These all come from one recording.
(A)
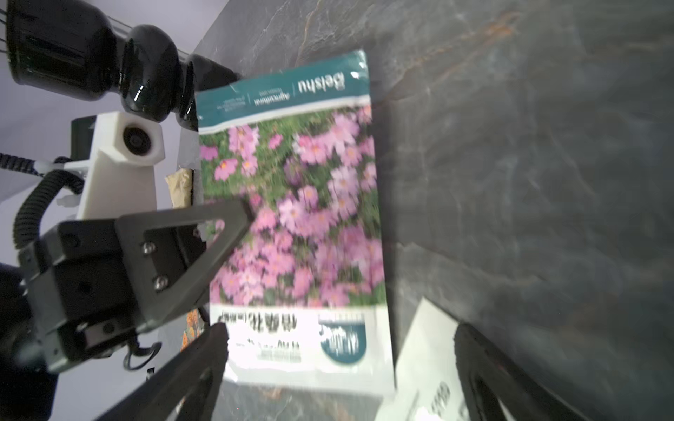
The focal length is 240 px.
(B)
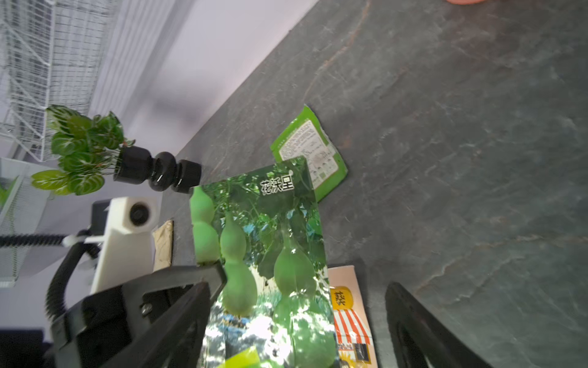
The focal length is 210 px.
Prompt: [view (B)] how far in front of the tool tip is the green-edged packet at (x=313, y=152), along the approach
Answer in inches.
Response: ~9.4 inches

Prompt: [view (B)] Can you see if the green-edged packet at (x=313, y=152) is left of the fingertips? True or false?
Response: false

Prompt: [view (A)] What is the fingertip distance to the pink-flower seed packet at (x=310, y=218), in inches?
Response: ~2.3 inches

